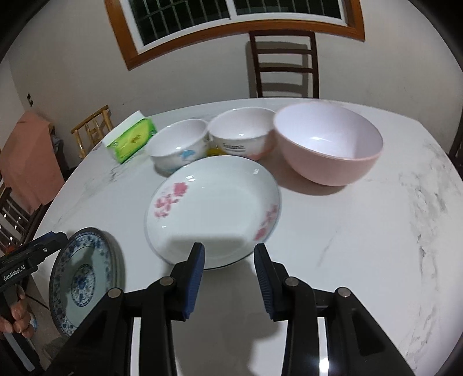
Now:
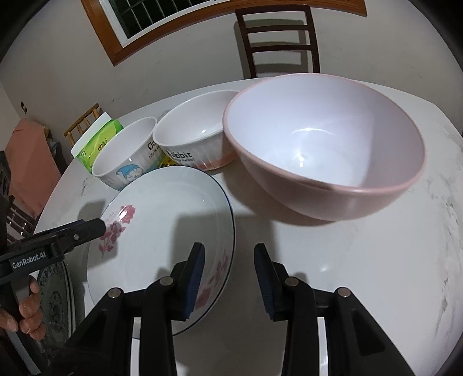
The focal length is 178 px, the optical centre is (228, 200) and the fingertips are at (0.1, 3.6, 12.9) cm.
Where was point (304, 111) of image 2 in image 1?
[314, 128]
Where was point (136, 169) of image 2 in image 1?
[193, 154]
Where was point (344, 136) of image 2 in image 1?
[339, 145]
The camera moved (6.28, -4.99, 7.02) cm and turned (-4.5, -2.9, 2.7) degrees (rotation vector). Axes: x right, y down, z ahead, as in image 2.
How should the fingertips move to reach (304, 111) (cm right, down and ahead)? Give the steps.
Same point in image 1: (314, 128)
Lens distortion: too large to triangulate
Estimated depth: about 15.7 cm
Right of the camera: about 7.9 cm
Down from the camera: about -9.2 cm
Offset = (right, down, depth) - fingertips = (7.9, -9.2, 15.7) - (0.1, 3.6, 12.9) = (7.8, -12.8, 2.8) cm
Would closing now pinch that exact spot? no
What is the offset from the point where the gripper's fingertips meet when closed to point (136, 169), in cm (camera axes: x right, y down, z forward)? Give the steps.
Same point in image 1: (193, 154)
Lens distortion: too large to triangulate
Estimated depth: about 18.2 cm
Right of the camera: about -10.5 cm
Down from the camera: about -3.6 cm
Offset = (right, down, depth) - fingertips = (-10.5, -3.6, 18.2) - (0.1, 3.6, 12.9) = (-10.6, -7.2, 5.3) cm
Would closing now pinch that exact spot? no
